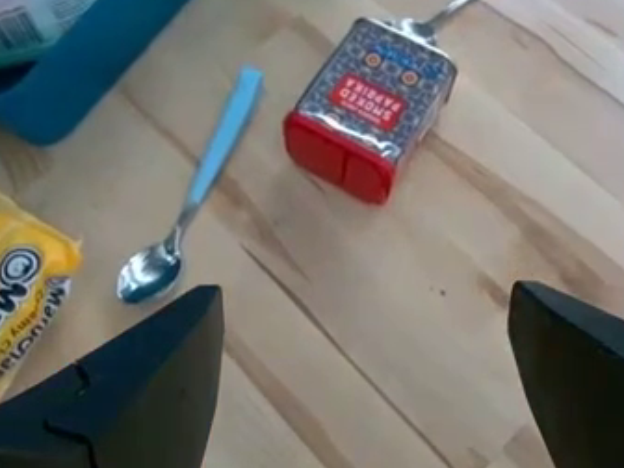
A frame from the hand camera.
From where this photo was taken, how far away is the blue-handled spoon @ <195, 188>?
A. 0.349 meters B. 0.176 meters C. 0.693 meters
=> A.
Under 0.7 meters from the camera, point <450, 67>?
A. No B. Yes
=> B.
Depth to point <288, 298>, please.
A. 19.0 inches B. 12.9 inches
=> B.
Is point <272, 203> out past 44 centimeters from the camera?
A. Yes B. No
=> B.
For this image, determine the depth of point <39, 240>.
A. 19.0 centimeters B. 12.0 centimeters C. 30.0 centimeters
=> C.
